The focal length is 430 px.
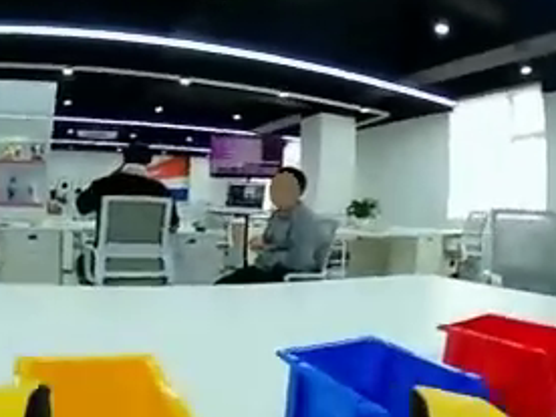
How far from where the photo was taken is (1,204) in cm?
316.6

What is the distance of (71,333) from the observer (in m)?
0.569

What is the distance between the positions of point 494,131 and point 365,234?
241.3 centimetres

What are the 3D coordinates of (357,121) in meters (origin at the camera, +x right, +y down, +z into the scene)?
(1.264, -1.333, 6.495)

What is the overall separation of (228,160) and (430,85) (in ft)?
10.530

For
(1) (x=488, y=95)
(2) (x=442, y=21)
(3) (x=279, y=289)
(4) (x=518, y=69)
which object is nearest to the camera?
(3) (x=279, y=289)

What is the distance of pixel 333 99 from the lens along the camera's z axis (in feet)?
19.464

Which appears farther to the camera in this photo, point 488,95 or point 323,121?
point 323,121

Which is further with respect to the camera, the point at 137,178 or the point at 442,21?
the point at 442,21

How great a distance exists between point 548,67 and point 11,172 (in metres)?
5.760

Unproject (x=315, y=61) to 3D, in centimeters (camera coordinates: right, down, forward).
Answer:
(45.3, -164.4, 460.1)

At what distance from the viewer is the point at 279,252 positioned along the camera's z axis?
2648 mm

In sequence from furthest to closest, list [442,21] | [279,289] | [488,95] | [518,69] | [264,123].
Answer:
[264,123] > [488,95] > [518,69] > [442,21] > [279,289]

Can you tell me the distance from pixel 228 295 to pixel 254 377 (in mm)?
463

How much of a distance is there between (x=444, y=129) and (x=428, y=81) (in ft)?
2.589

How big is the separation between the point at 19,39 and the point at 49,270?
253.0cm

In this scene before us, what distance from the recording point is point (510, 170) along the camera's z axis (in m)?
4.719

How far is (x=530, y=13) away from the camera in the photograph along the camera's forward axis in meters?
3.241

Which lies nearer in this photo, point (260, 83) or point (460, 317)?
point (460, 317)

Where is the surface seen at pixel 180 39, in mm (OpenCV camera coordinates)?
(-910, -1642, 3814)

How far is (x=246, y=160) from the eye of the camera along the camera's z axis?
11.391ft

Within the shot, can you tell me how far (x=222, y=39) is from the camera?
415.2 cm

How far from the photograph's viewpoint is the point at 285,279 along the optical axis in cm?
254.3
